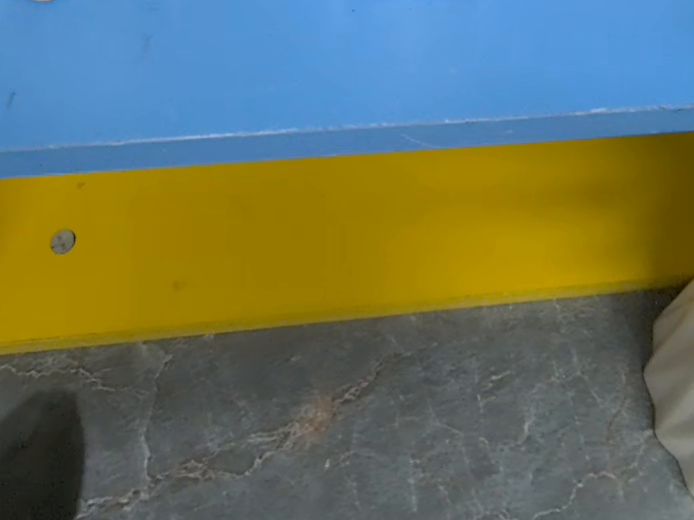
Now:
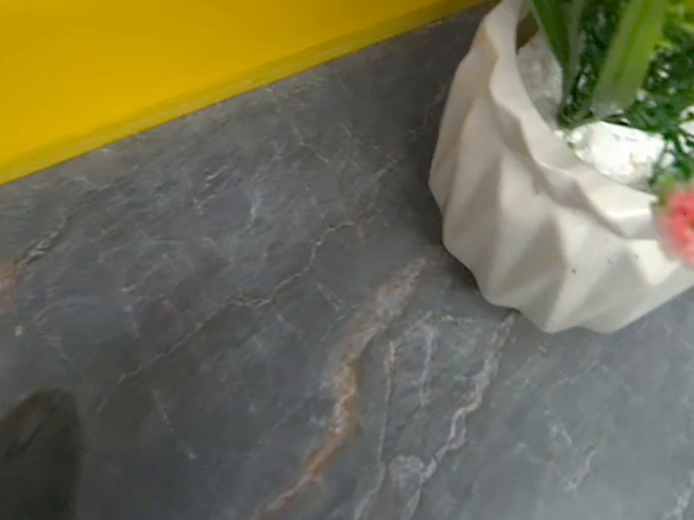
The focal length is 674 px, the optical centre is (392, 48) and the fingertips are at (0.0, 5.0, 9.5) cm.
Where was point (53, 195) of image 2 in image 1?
[368, 346]
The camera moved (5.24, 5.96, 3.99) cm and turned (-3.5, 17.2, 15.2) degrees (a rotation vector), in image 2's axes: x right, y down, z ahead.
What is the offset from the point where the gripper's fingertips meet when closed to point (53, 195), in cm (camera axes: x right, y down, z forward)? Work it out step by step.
Same point in image 1: (368, 346)
Lens distortion: small
Corrected for the turn = (368, 346) rotated by (3.5, -17.2, -15.2) degrees = (240, 332)
Disparity in x = 240 - 53 = 187 px
Pixels from centre = 240 - 392 = -152 px
Depth = (focal length · move right - pixels from centre · move ahead) / disparity = (674 · 5.24 - (-152) · 3.99) / 187 = (3531.76 - (-606.48)) / 187 = 4138.24 / 187 = 22.1 cm
Right of the camera ≈ -11.1 cm
Down from the camera ≈ 4.5 cm
From the fingertips = (right, down, depth) - fingertips = (-11.1, 4.5, 22.1) - (0.0, 5.0, 9.5) = (-11.1, -0.5, 12.6) cm
Would closing now pinch that exact spot? no
